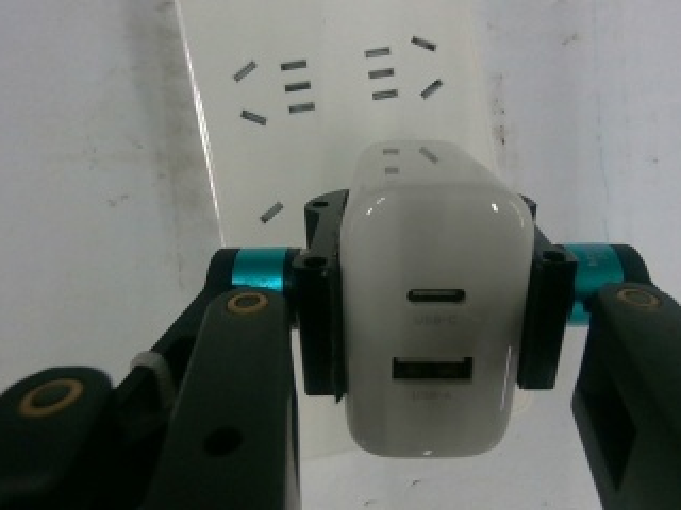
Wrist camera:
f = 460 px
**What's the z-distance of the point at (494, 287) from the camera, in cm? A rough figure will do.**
8

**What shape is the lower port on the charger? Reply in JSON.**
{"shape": "rectangle"}

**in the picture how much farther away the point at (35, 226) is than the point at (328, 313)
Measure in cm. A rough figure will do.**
8

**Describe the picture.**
A black gripper with teal parts holds a white USB charger above a white panel with outlet slots.

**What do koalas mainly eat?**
Eucalyptus leaves

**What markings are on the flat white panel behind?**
Small dark slots in groups

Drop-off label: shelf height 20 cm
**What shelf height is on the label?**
The label gives a shelf height of 20 cm.

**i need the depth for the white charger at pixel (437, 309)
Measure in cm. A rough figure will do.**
8

